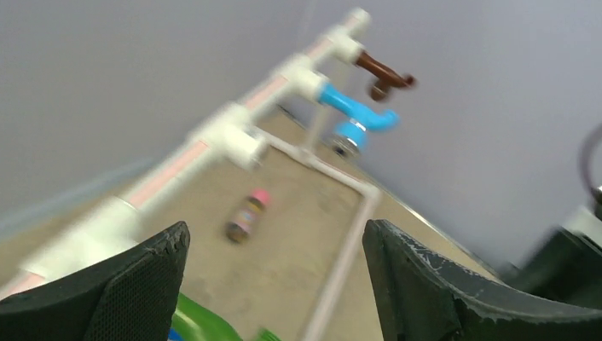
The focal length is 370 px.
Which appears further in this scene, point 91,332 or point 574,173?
point 574,173

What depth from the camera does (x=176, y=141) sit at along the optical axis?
83.2 centimetres

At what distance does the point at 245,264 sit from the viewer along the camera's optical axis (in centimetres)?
67.6

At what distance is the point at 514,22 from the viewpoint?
0.639 meters

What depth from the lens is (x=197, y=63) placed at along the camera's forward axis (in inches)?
28.96

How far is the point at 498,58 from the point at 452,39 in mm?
94

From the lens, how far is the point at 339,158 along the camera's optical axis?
0.961m

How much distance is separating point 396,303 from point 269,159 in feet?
2.558

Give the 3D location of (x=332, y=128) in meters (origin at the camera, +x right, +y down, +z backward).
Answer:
(0.085, -0.115, -1.000)

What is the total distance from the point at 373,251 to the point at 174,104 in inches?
27.58

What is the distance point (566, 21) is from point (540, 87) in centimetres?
11.3

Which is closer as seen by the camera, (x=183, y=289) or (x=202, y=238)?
(x=183, y=289)

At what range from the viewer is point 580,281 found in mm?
291

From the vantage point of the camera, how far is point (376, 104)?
886 mm

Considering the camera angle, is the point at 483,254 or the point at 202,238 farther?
the point at 483,254

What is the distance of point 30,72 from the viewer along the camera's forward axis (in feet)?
1.658

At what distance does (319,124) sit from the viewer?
32.03 inches

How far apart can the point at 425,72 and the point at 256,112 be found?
0.534 m

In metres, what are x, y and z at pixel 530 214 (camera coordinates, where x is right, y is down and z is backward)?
(0.480, 0.092, -0.758)

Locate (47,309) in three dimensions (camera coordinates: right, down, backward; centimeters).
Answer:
(-4.4, 2.4, -6.4)

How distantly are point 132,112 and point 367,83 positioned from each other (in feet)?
1.713

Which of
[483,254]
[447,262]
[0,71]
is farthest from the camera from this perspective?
[483,254]

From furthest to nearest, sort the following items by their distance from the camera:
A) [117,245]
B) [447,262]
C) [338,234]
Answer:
1. [338,234]
2. [117,245]
3. [447,262]
